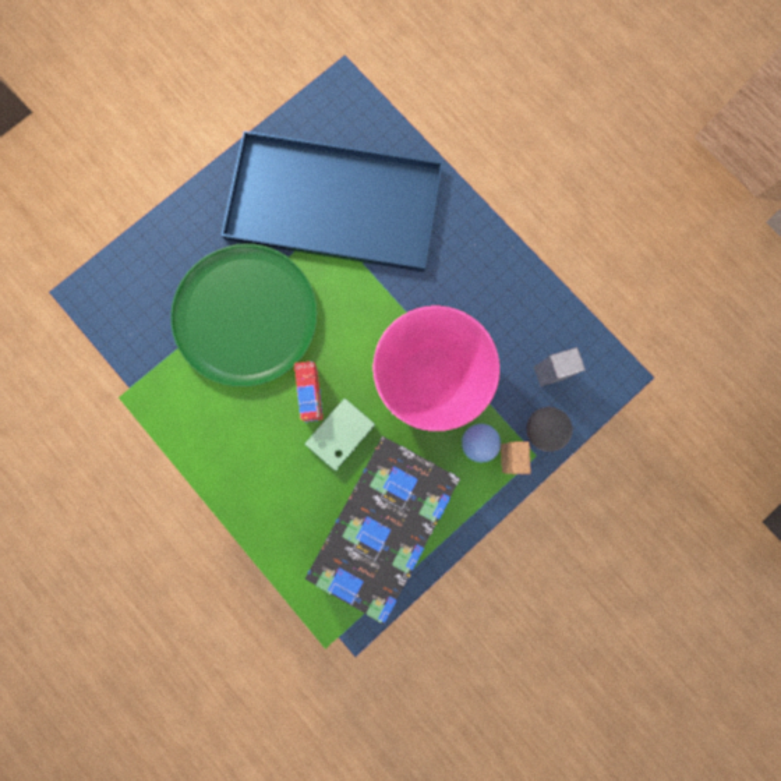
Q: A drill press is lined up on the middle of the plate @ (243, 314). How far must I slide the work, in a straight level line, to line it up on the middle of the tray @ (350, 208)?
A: 23 cm
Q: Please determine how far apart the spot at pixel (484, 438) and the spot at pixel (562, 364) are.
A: 15 cm
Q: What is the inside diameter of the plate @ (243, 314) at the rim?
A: 22 cm
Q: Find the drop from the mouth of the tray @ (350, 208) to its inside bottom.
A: 2 cm
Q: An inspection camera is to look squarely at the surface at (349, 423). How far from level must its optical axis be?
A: 90 deg
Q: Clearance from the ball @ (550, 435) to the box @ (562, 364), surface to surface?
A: 4 cm
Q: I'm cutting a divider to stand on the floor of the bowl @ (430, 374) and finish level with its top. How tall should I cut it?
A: 9 cm
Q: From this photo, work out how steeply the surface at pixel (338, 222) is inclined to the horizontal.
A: 0 deg
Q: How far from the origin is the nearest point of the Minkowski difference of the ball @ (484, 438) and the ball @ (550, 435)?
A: 4 cm
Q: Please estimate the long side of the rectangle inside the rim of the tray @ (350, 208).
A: 32 cm
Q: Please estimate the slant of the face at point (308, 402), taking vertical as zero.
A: 89 deg
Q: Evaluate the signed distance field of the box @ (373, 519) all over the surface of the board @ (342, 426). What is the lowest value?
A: 2 cm
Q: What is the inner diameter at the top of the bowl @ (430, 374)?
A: 17 cm
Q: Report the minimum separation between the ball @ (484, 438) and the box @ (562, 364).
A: 11 cm
